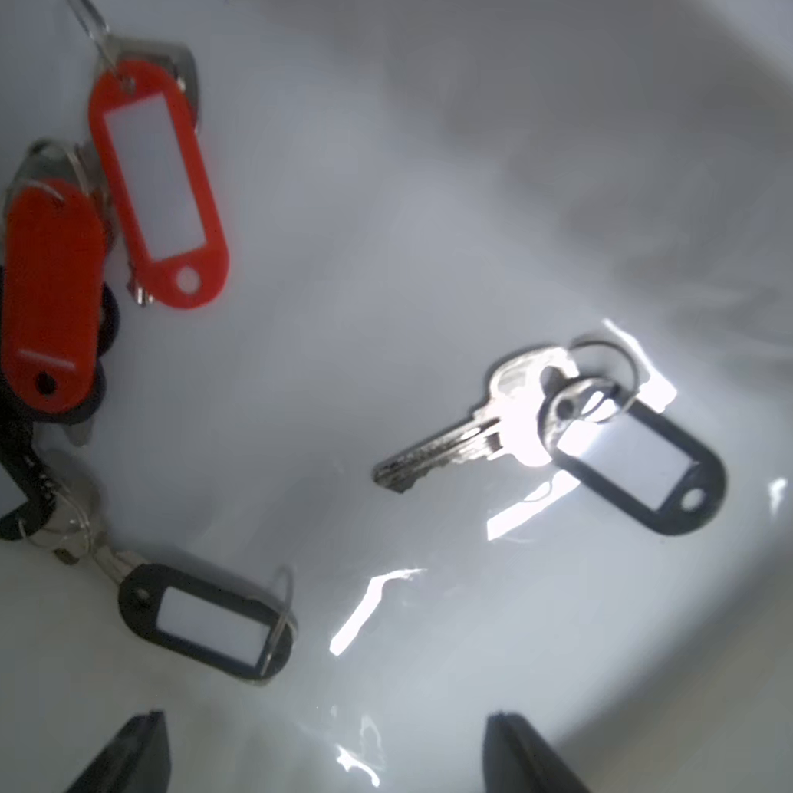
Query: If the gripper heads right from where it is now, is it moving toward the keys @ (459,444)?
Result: Yep.
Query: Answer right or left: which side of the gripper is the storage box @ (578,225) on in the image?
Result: Right.
